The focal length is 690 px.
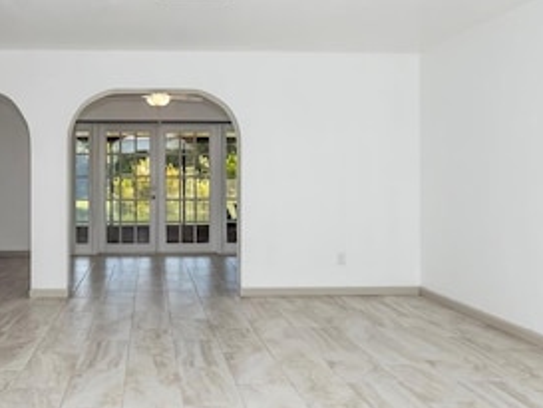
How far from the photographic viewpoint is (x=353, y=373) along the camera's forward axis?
174 inches

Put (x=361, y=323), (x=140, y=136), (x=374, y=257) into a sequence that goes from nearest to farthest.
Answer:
(x=361, y=323) < (x=374, y=257) < (x=140, y=136)

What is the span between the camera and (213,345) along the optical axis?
5.07 metres

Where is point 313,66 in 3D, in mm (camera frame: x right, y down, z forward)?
(409, -1414, 7074)

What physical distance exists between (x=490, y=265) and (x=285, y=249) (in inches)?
80.1

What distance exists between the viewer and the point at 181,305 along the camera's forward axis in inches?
261

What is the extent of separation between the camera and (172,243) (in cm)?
1104

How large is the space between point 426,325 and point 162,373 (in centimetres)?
252

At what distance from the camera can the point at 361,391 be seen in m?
4.05

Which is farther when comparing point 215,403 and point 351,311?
point 351,311

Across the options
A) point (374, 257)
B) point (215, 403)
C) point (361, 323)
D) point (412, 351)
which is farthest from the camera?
point (374, 257)

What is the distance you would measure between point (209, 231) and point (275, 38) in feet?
17.6

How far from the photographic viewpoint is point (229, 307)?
6581 mm

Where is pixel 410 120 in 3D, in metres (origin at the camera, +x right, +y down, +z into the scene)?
(1.41, -0.88, 7.32)

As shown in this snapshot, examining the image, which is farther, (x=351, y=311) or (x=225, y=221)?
(x=225, y=221)

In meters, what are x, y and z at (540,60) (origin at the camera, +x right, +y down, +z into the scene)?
(1.90, -1.04, 5.14)

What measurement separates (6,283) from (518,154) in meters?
5.59

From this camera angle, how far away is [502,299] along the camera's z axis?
576 centimetres

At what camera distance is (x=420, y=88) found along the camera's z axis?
7.29m

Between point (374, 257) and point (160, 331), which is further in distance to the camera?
point (374, 257)

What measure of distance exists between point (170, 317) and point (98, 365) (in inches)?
64.2

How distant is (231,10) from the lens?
5.10 metres

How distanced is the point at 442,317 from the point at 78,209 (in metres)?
6.54
